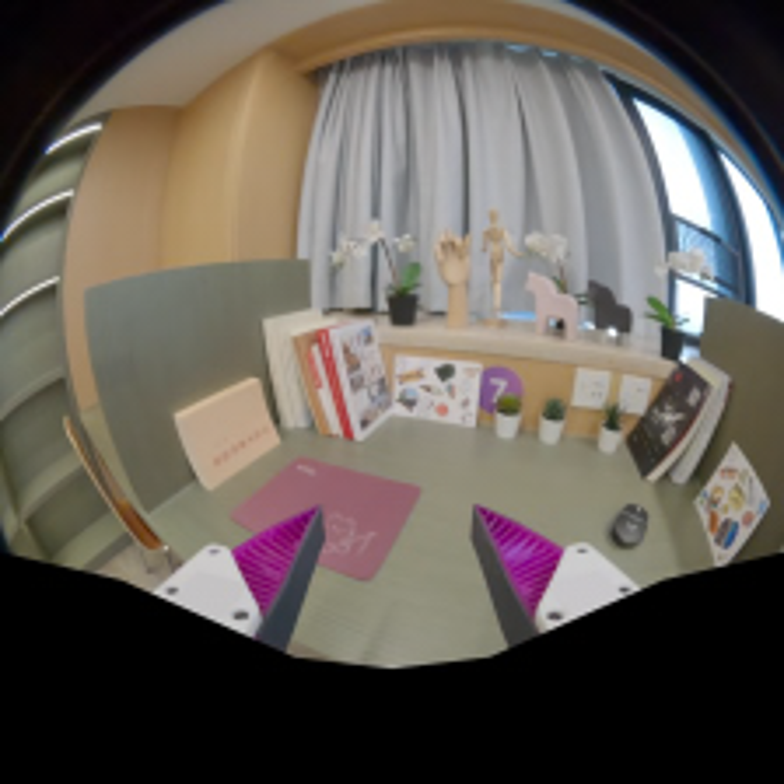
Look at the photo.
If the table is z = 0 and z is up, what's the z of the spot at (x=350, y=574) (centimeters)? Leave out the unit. 0.0
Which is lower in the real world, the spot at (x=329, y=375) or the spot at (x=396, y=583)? spot at (x=396, y=583)
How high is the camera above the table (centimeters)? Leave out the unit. 34.0
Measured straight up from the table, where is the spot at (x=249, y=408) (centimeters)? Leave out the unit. 10.1
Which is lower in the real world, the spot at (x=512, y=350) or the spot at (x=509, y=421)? spot at (x=509, y=421)
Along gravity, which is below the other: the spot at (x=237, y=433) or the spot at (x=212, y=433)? spot at (x=237, y=433)
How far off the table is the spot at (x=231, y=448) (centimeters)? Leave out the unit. 4.9
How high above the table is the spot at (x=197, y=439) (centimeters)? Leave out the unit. 9.7
